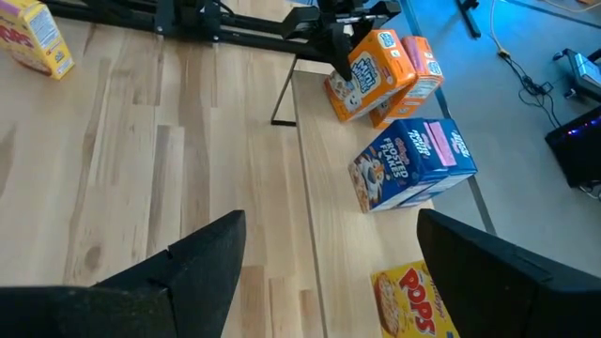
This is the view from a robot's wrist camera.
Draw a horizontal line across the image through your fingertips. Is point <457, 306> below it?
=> Yes
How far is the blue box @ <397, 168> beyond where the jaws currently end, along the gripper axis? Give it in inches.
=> About 9 in
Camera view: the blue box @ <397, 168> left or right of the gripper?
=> Right
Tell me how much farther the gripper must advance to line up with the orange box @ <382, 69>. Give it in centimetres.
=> About 31 cm
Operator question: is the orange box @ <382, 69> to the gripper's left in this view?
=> No
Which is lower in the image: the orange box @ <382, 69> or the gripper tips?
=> The gripper tips
